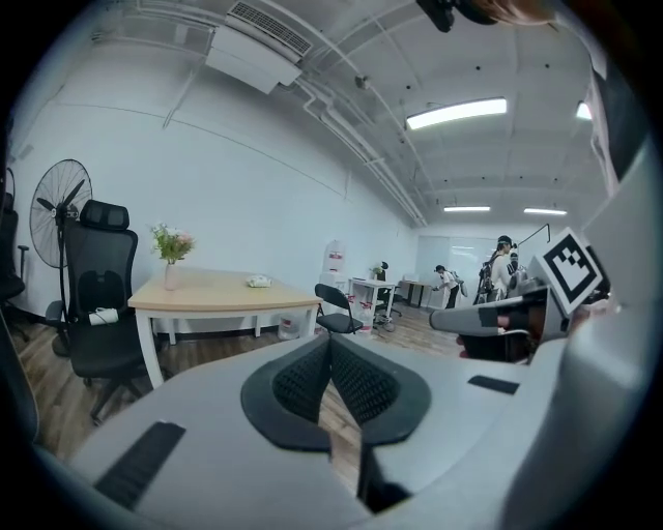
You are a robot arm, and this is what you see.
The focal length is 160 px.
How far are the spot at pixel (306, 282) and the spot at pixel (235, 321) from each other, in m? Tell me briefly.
Looks like 1.00 meters.
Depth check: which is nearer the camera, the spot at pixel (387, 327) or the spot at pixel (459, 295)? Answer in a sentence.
The spot at pixel (387, 327) is in front.
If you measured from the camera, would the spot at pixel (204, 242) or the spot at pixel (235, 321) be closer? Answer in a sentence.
The spot at pixel (204, 242) is closer.
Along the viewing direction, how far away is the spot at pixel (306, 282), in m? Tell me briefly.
Estimated at 2.10 meters.
